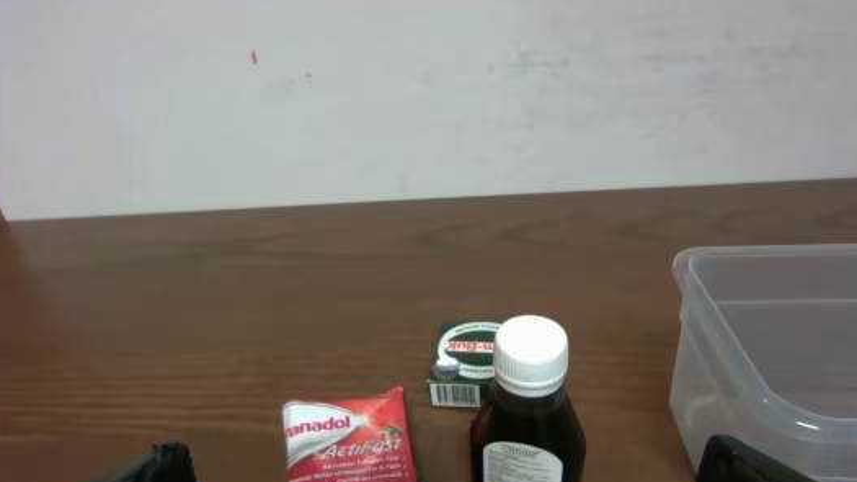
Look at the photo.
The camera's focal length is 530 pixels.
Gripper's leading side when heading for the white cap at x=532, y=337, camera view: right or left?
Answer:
right
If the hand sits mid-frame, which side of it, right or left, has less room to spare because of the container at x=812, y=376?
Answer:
right
